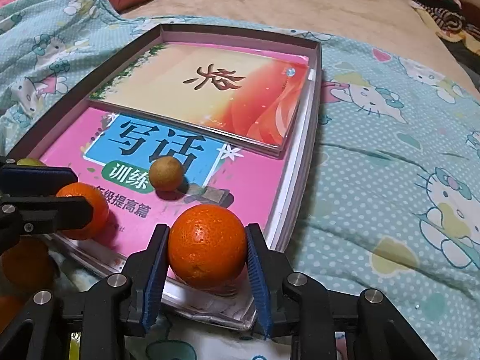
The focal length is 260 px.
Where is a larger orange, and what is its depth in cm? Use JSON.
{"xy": [206, 238], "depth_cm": 10.1}
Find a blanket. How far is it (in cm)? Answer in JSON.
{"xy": [417, 208], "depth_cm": 13.9}
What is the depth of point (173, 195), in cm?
17.2
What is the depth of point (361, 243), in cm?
13.2
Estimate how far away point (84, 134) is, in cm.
22.3
